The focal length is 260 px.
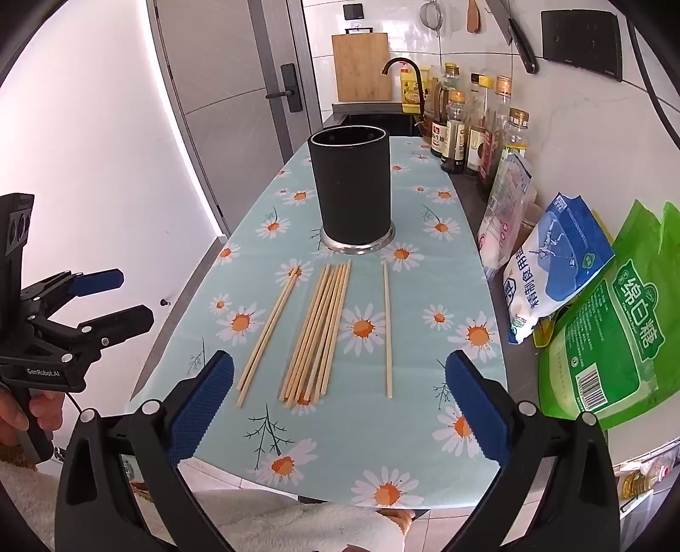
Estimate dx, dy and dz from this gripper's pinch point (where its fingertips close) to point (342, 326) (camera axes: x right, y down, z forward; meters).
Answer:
(0.005, 0.015, 0.171)

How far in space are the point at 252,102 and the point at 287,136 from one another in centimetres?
29.2

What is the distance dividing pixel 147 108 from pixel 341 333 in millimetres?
1688

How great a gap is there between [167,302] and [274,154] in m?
1.138

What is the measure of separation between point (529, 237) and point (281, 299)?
324mm

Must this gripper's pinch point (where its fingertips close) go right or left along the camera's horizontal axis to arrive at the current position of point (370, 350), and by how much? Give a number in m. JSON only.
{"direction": "right", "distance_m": 0.034}

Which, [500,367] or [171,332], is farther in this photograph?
[171,332]

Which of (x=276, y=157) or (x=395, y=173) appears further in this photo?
(x=276, y=157)

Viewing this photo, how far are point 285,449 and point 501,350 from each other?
0.254 metres

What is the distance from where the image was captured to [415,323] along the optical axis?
29.0 centimetres

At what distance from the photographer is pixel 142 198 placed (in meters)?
1.131

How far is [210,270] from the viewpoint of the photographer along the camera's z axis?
39.9 centimetres

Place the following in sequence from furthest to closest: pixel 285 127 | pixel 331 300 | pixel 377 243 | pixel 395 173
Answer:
1. pixel 285 127
2. pixel 395 173
3. pixel 377 243
4. pixel 331 300

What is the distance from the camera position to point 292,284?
0.352 m

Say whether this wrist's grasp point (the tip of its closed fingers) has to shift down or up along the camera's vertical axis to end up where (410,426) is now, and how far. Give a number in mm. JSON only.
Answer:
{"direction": "down", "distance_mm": 100}

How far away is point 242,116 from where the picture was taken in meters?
1.178

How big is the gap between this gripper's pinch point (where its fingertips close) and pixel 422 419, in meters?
0.152

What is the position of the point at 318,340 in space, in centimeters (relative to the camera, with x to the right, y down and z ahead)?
(-2.1, 6.6, 29.0)

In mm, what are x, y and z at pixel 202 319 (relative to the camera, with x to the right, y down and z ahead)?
(-189, 53, 331)

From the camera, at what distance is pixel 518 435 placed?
0.053 meters

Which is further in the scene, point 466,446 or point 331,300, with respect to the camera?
point 331,300

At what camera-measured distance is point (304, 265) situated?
37.6cm

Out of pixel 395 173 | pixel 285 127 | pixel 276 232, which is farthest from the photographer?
pixel 285 127

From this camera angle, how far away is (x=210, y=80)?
3.275ft

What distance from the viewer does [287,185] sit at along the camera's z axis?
0.563 metres

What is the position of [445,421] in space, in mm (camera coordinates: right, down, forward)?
(103, 133, 210)

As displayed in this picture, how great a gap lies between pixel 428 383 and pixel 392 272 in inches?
6.21
